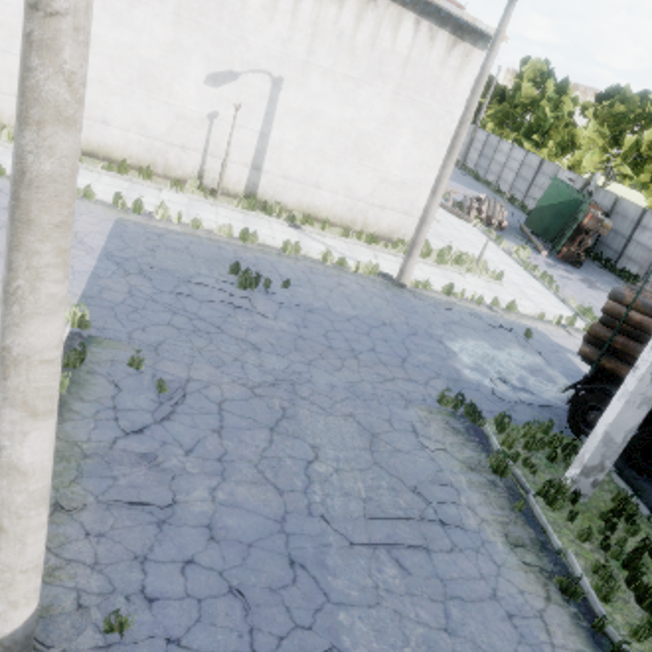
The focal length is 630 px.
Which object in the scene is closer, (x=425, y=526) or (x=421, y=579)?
(x=421, y=579)

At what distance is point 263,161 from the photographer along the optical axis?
25.3m

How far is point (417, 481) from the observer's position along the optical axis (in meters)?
11.3

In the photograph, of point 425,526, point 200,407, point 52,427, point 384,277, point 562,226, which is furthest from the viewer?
point 562,226

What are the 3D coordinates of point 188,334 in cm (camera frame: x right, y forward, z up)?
(-297, 1378, -25)

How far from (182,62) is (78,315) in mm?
14153

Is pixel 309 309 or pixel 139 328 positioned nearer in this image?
pixel 139 328

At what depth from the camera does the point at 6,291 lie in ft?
14.0

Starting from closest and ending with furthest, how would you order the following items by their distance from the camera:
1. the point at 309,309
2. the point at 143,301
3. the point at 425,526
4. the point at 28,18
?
the point at 28,18, the point at 425,526, the point at 143,301, the point at 309,309

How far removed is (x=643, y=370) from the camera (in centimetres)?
1139

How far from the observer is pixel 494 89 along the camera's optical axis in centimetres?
6505

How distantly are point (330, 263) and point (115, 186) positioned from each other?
7.62 metres

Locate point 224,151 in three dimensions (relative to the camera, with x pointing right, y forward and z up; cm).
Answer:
(-381, 2491, 633)

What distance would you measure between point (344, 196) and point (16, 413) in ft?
74.3

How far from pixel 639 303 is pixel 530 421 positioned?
345cm

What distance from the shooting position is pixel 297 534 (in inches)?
353

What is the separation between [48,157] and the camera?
3.93 m

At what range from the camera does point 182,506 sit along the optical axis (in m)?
8.75

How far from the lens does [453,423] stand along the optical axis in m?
13.9

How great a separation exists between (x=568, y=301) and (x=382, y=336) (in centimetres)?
1428

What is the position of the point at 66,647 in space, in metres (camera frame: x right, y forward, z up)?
(-2.75, 6.20, -3.39)

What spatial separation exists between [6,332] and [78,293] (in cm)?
1012

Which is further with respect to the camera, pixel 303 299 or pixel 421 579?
pixel 303 299
